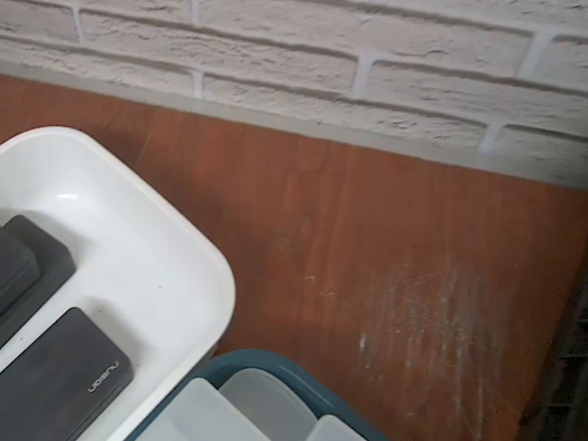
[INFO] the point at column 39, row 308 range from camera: 391 millimeters.
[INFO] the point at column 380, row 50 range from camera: 488 millimeters.
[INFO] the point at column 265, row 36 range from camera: 499 millimeters.
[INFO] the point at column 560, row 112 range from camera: 498 millimeters.
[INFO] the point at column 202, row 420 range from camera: 274 millimeters.
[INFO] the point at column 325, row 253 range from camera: 457 millimeters.
